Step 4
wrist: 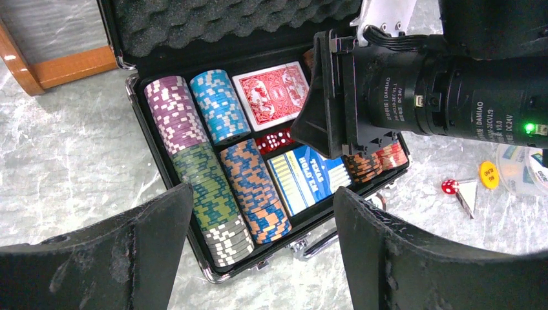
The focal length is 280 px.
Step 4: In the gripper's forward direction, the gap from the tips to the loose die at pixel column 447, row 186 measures 6.3 inches.
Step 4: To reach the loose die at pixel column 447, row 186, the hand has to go right.
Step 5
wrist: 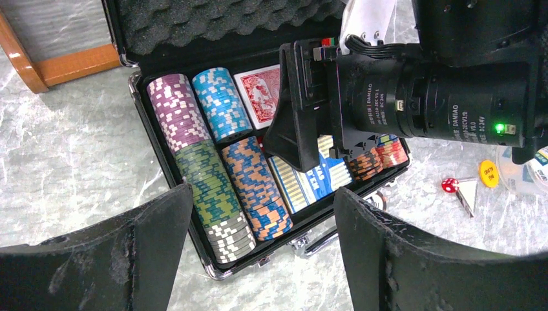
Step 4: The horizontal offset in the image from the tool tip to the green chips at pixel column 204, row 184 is 2.2 inches to the left.
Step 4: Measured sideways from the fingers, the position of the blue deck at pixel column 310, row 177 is 1.8 inches to the right.
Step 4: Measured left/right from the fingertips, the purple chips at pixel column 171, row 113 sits 3.4 inches to the left.
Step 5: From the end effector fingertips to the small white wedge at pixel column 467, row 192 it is 17.6 inches.
